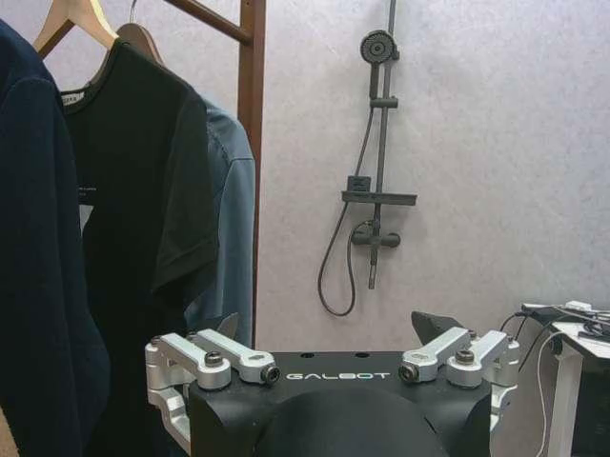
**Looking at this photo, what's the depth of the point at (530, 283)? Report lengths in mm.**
1443 mm

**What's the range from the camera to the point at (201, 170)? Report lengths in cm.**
38.8 cm

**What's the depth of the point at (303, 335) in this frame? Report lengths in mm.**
1626 mm

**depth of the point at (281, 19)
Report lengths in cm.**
152.7 cm

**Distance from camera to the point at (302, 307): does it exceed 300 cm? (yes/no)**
no

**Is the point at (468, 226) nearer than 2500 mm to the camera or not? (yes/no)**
yes

